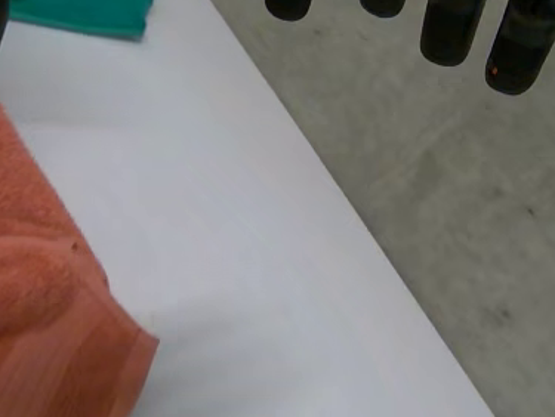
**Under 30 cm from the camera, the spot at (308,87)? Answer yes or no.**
no

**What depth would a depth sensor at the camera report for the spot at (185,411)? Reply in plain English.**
It's roughly 36.0 cm from the lens.

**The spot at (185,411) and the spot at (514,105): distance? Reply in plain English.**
Somewhere around 48.5 cm.

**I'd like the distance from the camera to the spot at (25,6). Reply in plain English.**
Approximately 50.9 cm.

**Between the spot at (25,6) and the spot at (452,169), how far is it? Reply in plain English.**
Close to 47.5 cm.

